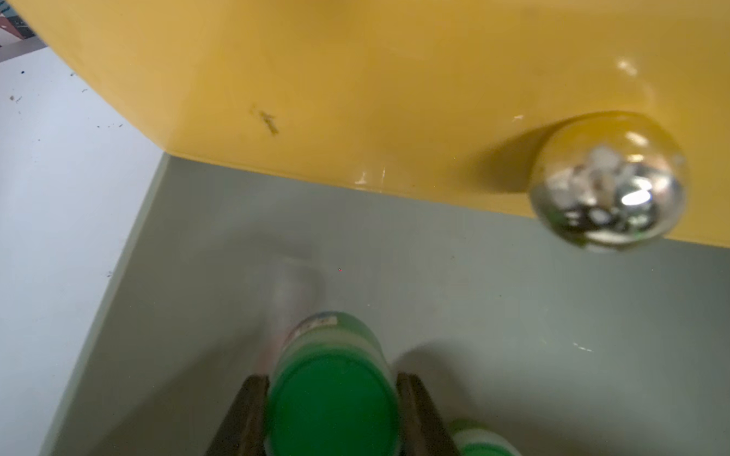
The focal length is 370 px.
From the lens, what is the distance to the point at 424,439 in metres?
0.077

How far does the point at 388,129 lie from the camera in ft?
0.240

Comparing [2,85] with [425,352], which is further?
[2,85]

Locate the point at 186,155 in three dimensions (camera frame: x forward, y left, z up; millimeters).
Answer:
(103, 53, 20)

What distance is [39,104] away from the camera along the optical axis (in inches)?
8.73

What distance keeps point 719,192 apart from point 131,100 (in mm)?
126

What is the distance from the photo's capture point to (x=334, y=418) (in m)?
0.086

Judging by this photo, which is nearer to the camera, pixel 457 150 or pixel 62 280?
pixel 457 150

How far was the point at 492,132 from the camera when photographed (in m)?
0.069

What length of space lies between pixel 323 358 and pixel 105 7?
78 mm

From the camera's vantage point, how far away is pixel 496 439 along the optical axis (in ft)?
0.439

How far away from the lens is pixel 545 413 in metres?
0.167

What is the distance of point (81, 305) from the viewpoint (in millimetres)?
192

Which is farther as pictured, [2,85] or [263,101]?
[2,85]

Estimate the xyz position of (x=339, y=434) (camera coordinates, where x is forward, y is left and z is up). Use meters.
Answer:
(0.086, 0.006, -0.042)

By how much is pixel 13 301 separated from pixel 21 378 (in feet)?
0.128

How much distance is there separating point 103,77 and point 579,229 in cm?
9.8

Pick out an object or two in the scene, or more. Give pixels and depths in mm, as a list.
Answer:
- green paint can (333, 424): 86 mm
